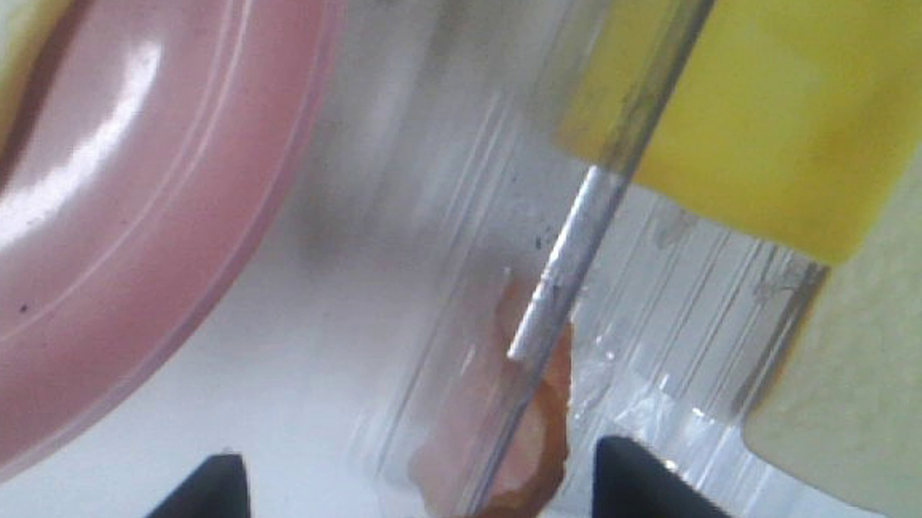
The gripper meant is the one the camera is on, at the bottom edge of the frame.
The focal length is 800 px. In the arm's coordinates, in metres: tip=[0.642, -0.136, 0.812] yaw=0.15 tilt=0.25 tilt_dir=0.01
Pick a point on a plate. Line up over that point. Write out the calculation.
Plate: pixel (141, 184)
Spot straight below the gripper: (333, 320)
Offset right in the picture ≈ -0.036 m
Offset up in the picture ≈ 0.037 m
Picture right, in the arm's axes = (cos(yaw), sin(yaw)) = (cos(0.15), sin(0.15)) = (0.989, 0.149)
Picture up, in the arm's axes = (-sin(yaw), cos(yaw)) = (-0.149, 0.989)
Move = offset right * picture right + offset up * picture up = -0.036 * (0.989, 0.149) + 0.037 * (-0.149, 0.989) = (-0.041, 0.031) m
New position = tip + move = (0.642, -0.136) + (-0.041, 0.031) = (0.601, -0.105) m
Length of the move = sqrt((-0.041)^2 + 0.031^2) = 0.051 m
Lined up before moving (within 0.02 m)? 0.051 >= 0.02, so no
